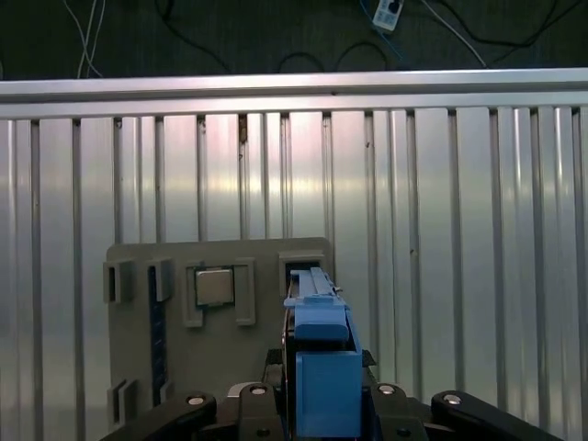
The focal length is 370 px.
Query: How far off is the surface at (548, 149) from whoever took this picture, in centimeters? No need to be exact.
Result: Around 35 centimeters
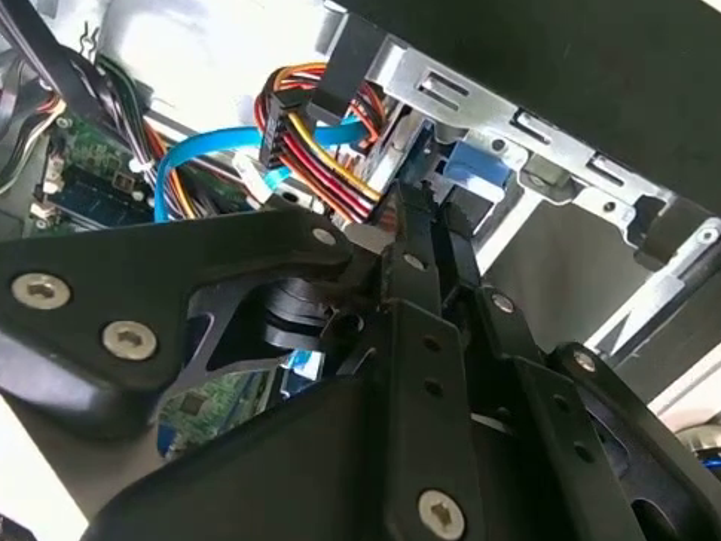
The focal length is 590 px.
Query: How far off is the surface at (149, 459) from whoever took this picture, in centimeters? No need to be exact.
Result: Around 7 centimeters
